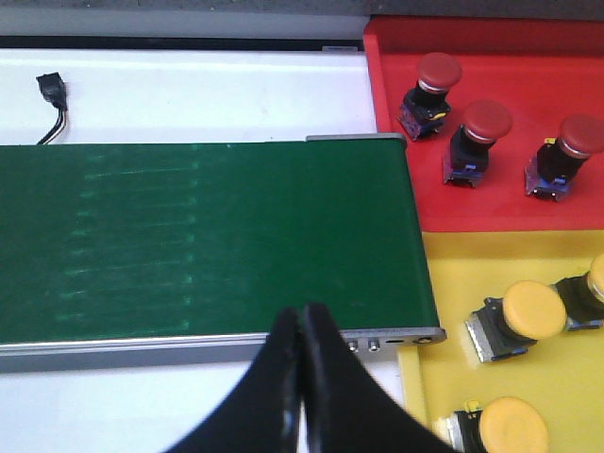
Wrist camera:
Question: Going from the top of the image toward the bottom, which do you get to later: the yellow button at (533,307) or the red button at (439,70)?
Answer: The yellow button

Question: Suppose the red button at (439,70) and the yellow button at (533,307) swapped spots. In the image, which side of the red button at (439,70) would the yellow button at (533,307) then be on: left or right?
Answer: Left

Question: A curtain drawn across the picture starting from the left side would cover which first, the red button at (439,70) or the yellow button at (533,307)?
Answer: The red button

